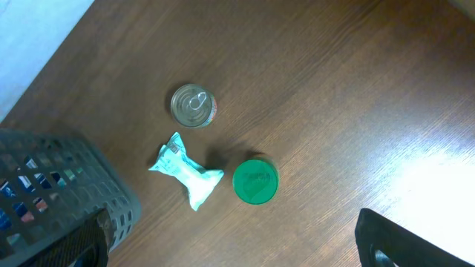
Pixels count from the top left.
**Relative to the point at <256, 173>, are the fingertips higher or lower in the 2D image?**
lower

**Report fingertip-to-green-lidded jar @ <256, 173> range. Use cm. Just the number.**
25.4

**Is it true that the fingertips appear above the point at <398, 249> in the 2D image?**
yes

